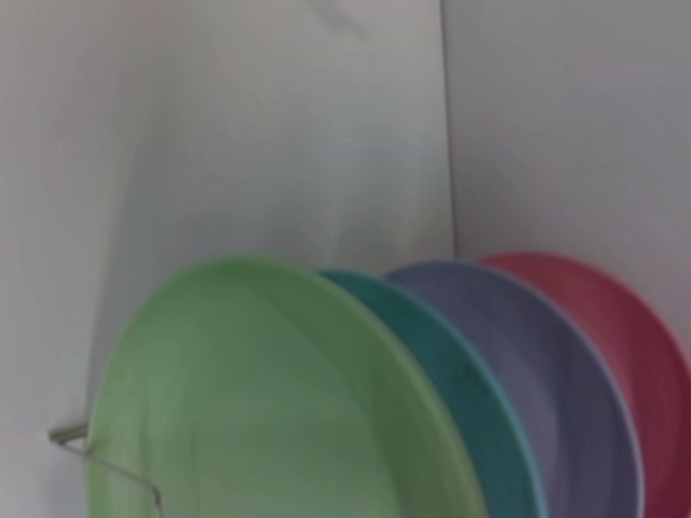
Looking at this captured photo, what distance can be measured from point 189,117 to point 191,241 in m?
0.07

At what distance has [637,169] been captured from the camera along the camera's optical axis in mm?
430

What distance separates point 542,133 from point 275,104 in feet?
0.66

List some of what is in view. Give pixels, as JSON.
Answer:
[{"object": "plate", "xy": [260, 410]}, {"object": "shelf wire", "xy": [109, 465]}]

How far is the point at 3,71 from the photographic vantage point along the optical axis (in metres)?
0.31

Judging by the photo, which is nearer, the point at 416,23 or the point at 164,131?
the point at 164,131

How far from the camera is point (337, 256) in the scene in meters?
0.45

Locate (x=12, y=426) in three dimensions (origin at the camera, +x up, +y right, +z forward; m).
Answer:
(-0.076, -0.156, 0.303)

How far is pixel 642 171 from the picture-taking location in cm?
42.8

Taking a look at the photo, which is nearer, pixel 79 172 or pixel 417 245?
pixel 79 172

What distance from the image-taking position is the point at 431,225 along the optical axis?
516 millimetres

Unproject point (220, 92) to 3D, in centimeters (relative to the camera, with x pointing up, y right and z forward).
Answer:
(9.8, -7.7, 38.4)

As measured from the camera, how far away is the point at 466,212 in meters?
0.53

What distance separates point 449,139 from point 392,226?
0.11m

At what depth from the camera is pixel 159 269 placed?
14.11 inches

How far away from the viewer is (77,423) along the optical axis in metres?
0.32

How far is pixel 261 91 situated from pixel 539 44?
0.21 metres
